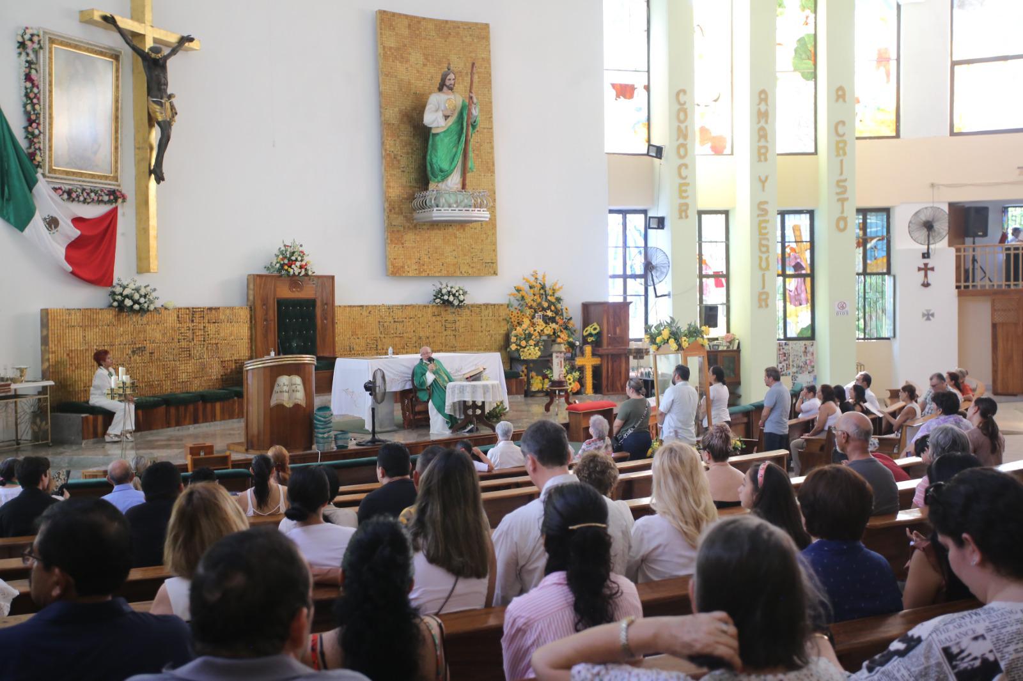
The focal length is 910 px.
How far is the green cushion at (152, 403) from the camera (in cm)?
1063.3
